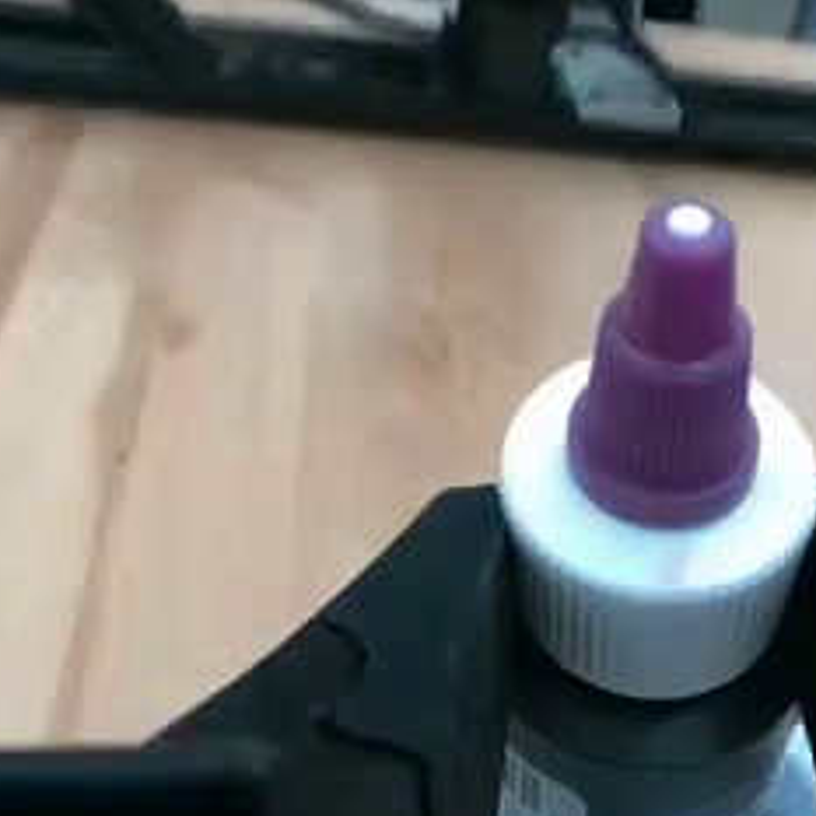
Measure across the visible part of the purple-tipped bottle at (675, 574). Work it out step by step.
Physical span ≈ 2.1 cm
Opposite edges: (521, 571), (791, 577)
Span in pixels = √((791 − 521)² + (577 − 571)²) = 270 px
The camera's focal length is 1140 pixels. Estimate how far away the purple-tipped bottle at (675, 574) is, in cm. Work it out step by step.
Depth = focal length × physical span ÷ span in pixels = 1140 × 2.1 ÷ 270 = 8.9 cm
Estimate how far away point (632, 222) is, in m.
0.478
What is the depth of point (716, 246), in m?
0.081
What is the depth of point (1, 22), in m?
0.490
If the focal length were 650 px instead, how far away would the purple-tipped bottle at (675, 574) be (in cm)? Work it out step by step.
Depth = focal length × physical span ÷ span in pixels = 650 × 2.1 ÷ 270 = 5.1 cm
